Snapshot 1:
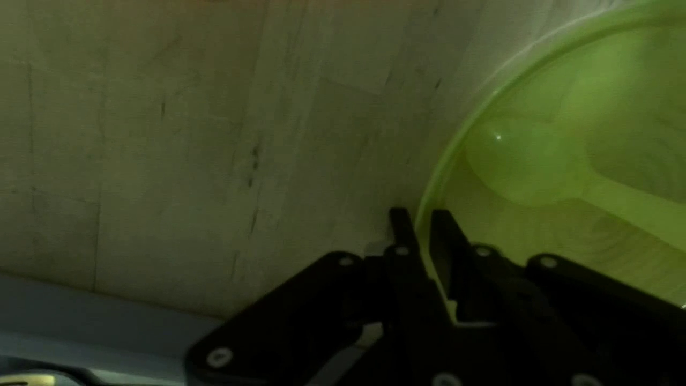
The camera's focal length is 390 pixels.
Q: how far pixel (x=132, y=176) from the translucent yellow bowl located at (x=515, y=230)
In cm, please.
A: 16.6 centimeters
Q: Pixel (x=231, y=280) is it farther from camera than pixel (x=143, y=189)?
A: yes
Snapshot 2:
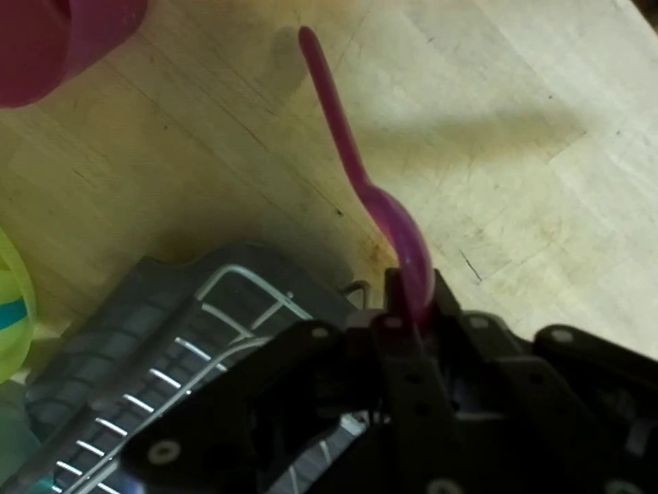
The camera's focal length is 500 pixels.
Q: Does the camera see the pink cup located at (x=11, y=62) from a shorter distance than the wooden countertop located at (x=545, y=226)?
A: yes
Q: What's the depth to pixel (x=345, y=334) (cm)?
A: 12.2 centimeters
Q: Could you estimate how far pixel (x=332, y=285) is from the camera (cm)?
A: 30.4 centimeters
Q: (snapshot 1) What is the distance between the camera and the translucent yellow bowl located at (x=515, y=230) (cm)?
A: 18.2 centimeters
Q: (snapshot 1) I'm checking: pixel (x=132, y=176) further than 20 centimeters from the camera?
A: no
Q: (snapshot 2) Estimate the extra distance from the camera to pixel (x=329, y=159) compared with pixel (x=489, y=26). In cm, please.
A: 3.8 centimeters
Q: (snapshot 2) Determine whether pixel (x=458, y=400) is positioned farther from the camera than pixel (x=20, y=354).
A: no
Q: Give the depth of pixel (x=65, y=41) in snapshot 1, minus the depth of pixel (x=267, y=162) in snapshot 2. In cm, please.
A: -14.2 centimeters
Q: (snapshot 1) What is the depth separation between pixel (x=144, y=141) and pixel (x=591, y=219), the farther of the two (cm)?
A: 3.4 centimeters
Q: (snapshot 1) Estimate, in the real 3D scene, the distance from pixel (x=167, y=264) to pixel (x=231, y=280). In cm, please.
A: 2.8 centimeters
